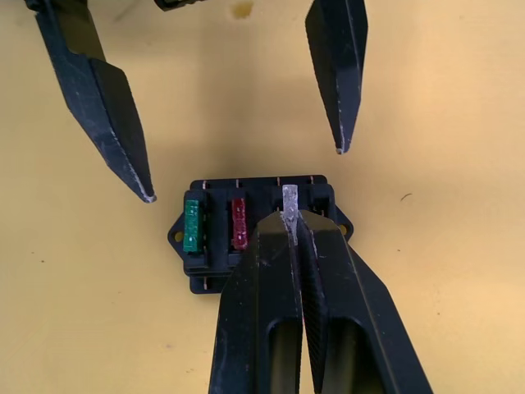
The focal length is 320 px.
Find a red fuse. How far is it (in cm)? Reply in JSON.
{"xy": [241, 223], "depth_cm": 13.6}
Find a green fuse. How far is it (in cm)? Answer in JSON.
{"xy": [192, 245], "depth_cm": 12.9}
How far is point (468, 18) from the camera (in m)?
0.181
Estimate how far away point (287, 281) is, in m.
0.064
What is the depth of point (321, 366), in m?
0.064
